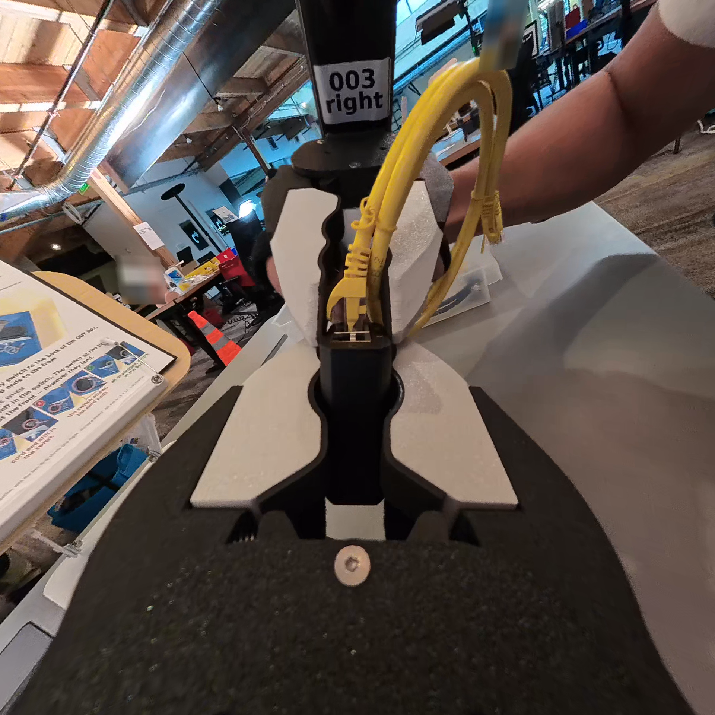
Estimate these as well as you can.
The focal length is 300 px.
larger camera distance the spot at pixel (469,402) or the spot at pixel (446,496)	The spot at pixel (469,402).
depth to the small black box-shaped network switch at (354,406)	8.8 centimeters.
larger camera distance the spot at pixel (161,416) or the spot at pixel (129,327)	The spot at pixel (161,416).
